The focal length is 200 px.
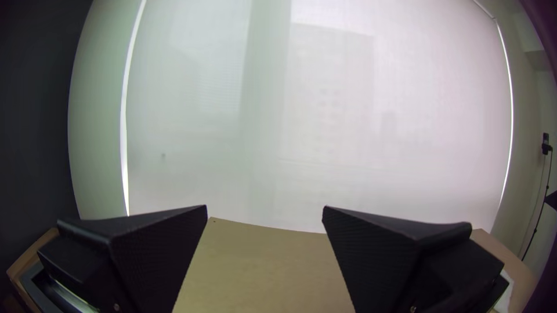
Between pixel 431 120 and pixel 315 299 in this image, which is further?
pixel 431 120

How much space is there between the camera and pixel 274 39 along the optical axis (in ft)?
1.71

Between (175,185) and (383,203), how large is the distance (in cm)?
70.0

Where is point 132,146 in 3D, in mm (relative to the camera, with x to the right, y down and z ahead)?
(-508, -46, 643)

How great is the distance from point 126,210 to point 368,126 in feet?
3.23

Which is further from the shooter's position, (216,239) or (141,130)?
(141,130)

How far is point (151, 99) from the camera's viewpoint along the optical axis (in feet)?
1.97

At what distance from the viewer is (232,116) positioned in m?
0.58

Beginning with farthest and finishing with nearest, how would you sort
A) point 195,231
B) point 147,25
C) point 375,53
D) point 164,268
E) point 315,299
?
point 147,25 → point 375,53 → point 315,299 → point 195,231 → point 164,268

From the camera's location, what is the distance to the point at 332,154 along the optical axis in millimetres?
564

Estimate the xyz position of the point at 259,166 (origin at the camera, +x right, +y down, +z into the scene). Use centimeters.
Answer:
(-2.0, 2.1, 59.4)

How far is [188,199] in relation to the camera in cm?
64.1

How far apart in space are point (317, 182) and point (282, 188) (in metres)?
0.10

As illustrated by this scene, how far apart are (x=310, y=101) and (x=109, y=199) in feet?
3.07

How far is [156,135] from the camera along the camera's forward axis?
620 mm

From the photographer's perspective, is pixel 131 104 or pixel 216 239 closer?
pixel 216 239

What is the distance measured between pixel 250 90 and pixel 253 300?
529 mm

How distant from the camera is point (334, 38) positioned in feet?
1.64

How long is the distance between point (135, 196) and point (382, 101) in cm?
95.3

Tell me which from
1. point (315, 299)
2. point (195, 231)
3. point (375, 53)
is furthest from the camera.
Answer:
point (375, 53)

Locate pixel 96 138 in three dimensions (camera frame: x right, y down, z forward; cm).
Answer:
(-77.2, -9.2, 66.9)

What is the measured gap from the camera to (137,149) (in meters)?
0.64

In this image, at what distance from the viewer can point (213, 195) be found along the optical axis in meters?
0.63
